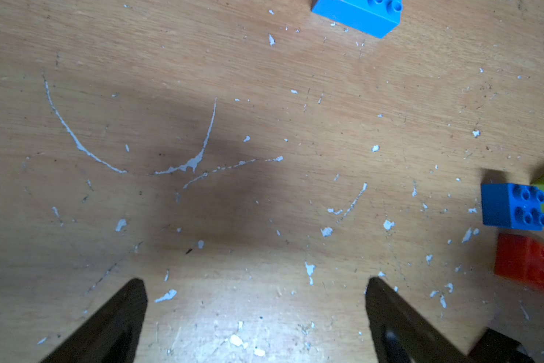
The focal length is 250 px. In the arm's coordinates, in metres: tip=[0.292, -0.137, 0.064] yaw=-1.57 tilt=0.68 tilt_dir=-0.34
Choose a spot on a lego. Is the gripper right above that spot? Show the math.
Lego: at (528, 263)
Spot straight below the gripper: (224, 254)
Offset right in the image ≈ 0.224 m
Offset up in the image ≈ -0.013 m
Image right, in the arm's axes = (cos(yaw), sin(yaw)) = (cos(-1.57), sin(-1.57)) = (0.001, -1.000)
Image up, in the arm's axes = (-sin(yaw), cos(yaw)) = (1.000, 0.001)
Move = offset right × image right + offset up × image up = 0.224 × (0.001, -1.000) + (-0.013) × (1.000, 0.001) = (-0.013, -0.224) m
Target = tip + move = (0.292, -0.137) + (-0.013, -0.224) = (0.279, -0.361) m
Length of the move = √((-0.013)² + (-0.224)²) = 0.224 m
Lined up (within 0.02 m)? 0.224 ≥ 0.02, so no
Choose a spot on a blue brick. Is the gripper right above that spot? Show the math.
Blue brick: at (369, 9)
Spot straight below the gripper: (224, 254)
Offset right in the image ≈ 0.100 m
Offset up in the image ≈ 0.158 m
Image right, in the arm's axes = (cos(yaw), sin(yaw)) = (cos(-1.57), sin(-1.57)) = (0.001, -1.000)
Image up, in the arm's axes = (-sin(yaw), cos(yaw)) = (1.000, 0.001)
Move = offset right × image right + offset up × image up = 0.100 × (0.001, -1.000) + 0.158 × (1.000, 0.001) = (0.158, -0.100) m
Target = tip + move = (0.292, -0.137) + (0.158, -0.100) = (0.450, -0.237) m
Length of the move = √(0.158² + (-0.100)²) = 0.187 m
Lined up (within 0.02 m)? 0.187 ≥ 0.02, so no
